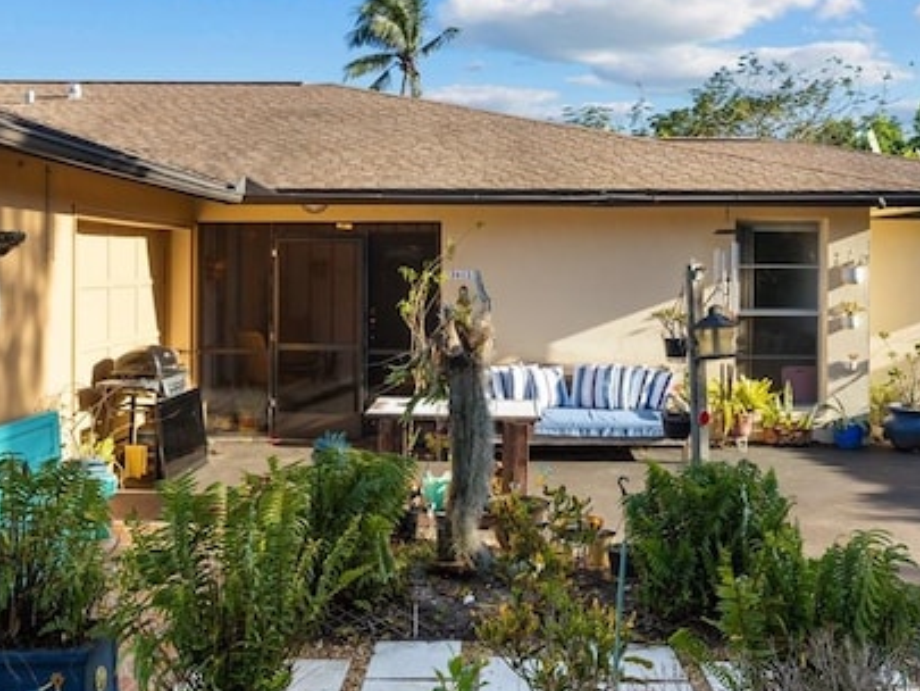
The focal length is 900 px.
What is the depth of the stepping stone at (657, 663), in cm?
433.6
